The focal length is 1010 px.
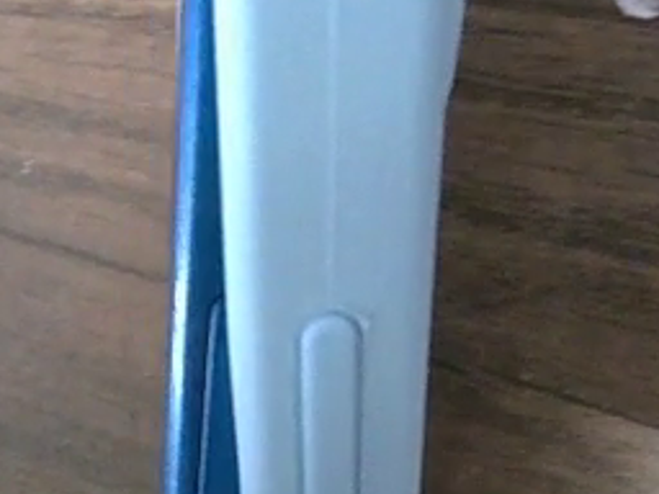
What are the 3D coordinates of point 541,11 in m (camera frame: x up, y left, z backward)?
(0.026, -0.024, -0.114)

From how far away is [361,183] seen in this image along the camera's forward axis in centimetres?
5.4

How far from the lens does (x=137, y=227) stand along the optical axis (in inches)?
6.14

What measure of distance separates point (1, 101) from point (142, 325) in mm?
43

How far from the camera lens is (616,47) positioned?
0.363ft

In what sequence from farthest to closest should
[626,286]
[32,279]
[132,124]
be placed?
[32,279] → [132,124] → [626,286]

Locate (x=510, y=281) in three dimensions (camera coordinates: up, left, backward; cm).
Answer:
(-0.4, -2.2, -12.3)

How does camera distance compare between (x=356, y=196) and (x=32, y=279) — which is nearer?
(x=356, y=196)

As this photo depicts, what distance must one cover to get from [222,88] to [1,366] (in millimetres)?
144

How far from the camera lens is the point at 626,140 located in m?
0.112

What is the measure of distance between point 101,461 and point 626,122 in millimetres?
108

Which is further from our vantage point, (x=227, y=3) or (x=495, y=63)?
(x=495, y=63)

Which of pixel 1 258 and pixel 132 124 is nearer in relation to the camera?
pixel 132 124

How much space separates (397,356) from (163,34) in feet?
0.320

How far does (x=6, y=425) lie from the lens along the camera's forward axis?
0.187 meters

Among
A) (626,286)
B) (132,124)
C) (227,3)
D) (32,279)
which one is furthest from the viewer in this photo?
(32,279)

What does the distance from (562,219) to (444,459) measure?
38 mm

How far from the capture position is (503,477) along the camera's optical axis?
12.9 centimetres

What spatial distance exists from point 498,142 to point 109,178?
65mm

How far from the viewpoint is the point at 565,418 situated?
12.3 centimetres

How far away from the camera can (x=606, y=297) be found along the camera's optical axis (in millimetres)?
117

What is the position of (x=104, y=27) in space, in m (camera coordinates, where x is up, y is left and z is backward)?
(0.031, 0.032, -0.151)

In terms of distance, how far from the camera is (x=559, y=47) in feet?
0.374
